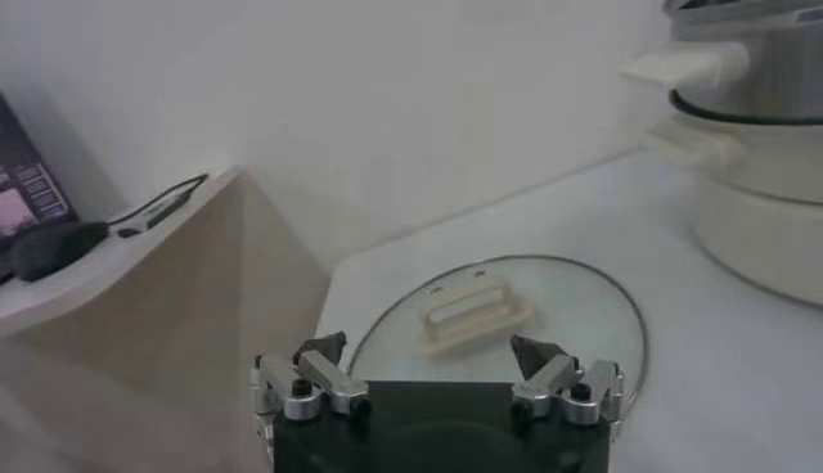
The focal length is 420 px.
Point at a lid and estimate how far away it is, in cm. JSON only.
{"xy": [544, 297], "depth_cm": 42.7}
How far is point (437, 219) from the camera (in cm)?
67.4
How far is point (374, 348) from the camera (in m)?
0.461
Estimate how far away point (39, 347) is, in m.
0.804
